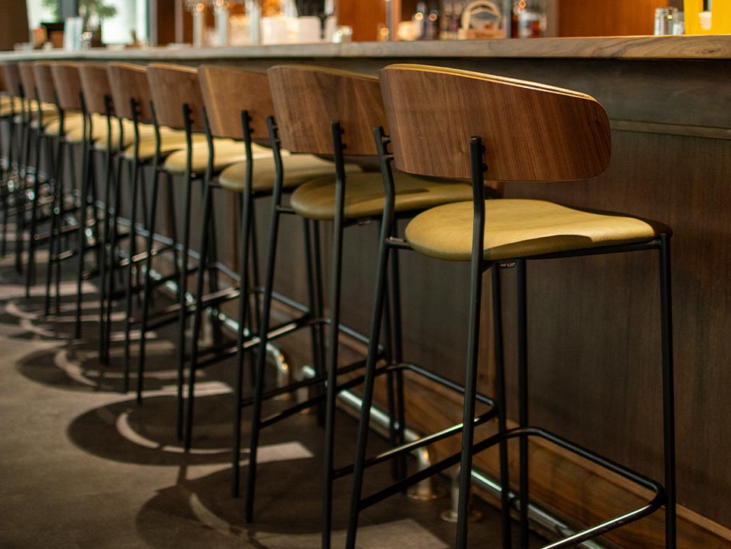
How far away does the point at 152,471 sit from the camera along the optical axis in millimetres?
2501

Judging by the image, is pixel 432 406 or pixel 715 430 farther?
pixel 432 406

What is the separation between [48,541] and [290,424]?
88 cm

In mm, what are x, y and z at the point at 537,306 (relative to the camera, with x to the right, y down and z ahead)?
(373, 69, 2151)

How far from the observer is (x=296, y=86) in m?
1.90

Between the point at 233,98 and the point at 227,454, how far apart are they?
947mm

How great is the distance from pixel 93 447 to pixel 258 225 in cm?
116

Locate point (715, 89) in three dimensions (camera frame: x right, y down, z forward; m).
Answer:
(0.58, -0.30, 1.63)

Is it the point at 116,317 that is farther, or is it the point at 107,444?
the point at 116,317

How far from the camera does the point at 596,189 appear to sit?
196cm

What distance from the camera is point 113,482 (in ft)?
7.96

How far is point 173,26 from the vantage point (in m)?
7.18

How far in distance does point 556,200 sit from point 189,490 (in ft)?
3.61

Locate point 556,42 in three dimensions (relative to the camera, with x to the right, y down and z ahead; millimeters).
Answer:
(340, -414, 1769)

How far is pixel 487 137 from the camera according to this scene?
1387mm

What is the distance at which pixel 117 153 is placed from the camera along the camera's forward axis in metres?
3.45

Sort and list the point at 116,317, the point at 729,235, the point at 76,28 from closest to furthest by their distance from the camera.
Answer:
the point at 729,235
the point at 116,317
the point at 76,28

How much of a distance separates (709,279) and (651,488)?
1.24ft

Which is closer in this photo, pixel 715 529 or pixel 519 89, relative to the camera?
pixel 519 89

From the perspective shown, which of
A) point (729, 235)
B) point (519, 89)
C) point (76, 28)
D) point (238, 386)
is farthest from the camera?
point (76, 28)

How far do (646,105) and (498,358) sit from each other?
0.54 metres

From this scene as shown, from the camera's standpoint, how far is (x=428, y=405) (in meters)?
2.56

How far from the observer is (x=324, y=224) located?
10.1 feet
